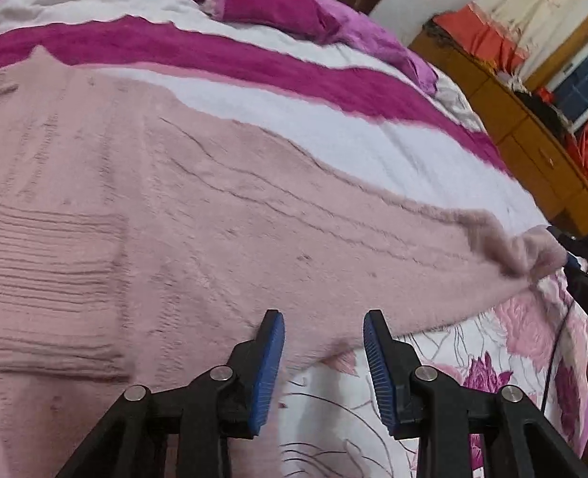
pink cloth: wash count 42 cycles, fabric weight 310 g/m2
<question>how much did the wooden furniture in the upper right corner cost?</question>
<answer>Can't tell its price from a photo.</answer>
<question>Say whether the spot located at 191,229 is located less than 20 cm from the camera that shot this.</question>
<answer>Yep</answer>
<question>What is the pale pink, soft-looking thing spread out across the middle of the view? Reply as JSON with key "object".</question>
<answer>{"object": "piece of fabric, possibly a garment or blanket"}</answer>
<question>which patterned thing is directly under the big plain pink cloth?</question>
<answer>the floral sheet</answer>
<question>Quick sanity check: the wooden cabinet located at 536,147 more than 210 cm out from the camera?</question>
<answer>Nope</answer>
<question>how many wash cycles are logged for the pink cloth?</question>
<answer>42 cycles</answer>
